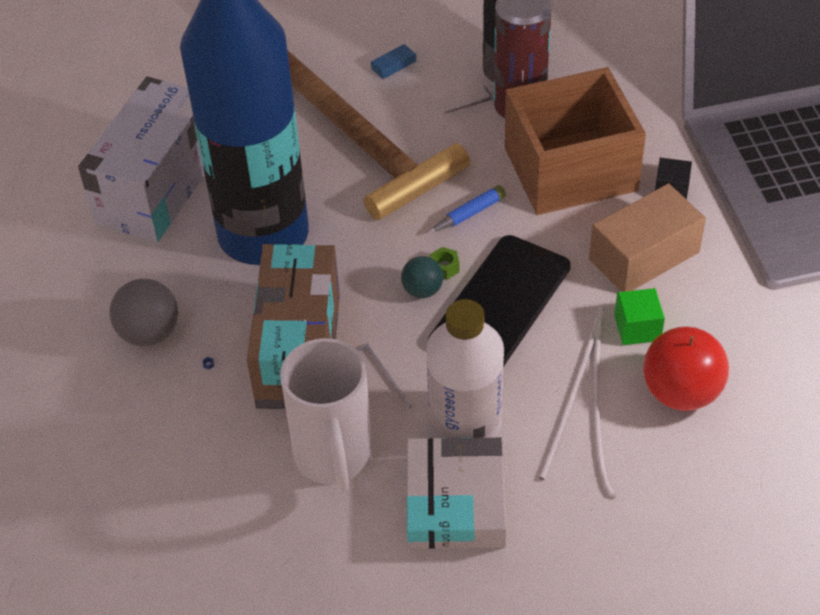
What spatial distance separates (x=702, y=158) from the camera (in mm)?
1443

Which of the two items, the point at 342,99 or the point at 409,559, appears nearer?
the point at 409,559

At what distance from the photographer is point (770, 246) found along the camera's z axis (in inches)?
53.67

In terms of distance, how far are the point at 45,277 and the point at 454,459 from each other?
441mm

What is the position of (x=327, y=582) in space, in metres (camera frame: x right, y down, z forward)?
(-0.065, 0.218, 1.172)

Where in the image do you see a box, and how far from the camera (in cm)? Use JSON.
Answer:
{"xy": [647, 238], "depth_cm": 132.4}

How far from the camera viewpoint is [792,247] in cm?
136.2

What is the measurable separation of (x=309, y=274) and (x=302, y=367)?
4.42 inches

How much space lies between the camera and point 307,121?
1502 mm

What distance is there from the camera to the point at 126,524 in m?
1.211

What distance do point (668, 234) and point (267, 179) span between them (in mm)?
360

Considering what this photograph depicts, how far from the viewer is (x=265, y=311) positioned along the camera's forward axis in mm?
1256

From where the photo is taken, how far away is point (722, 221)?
4.594ft

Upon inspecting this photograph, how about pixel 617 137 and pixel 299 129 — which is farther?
pixel 299 129

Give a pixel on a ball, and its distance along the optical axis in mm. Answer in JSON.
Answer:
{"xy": [143, 312], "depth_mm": 1283}

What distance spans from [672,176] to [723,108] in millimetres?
126

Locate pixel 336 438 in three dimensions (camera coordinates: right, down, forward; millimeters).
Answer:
(-56, 101, 1144)

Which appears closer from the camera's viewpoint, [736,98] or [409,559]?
[409,559]

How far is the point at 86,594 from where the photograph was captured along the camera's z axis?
46.15 inches
